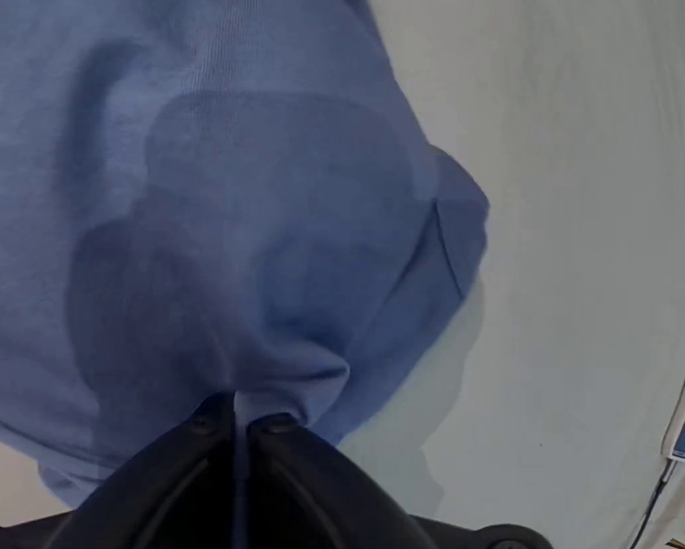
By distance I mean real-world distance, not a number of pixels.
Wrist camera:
> distance the point at x=126, y=535 and the point at x=362, y=492
Tell me briefly.
Looks like 4.5 cm.
> how far away is the point at x=316, y=530 from the point at x=99, y=525
Tell me briefly.
It's about 4.0 cm.
> How far does the point at x=316, y=530 lie from the point of view of this shot? Tell me briefly.
The point at x=316, y=530 sits about 6.3 cm away.
> How far is the point at x=126, y=535 from me, looking through this camera? Tell me briefly.
Around 4.7 cm.
> Need depth of the point at x=99, y=525 from the camera. Tell me briefly.
Depth: 4.7 cm.
> What's the depth of the point at x=362, y=492 in this frame? Tell me briefly.
Roughly 7.1 cm from the viewpoint.
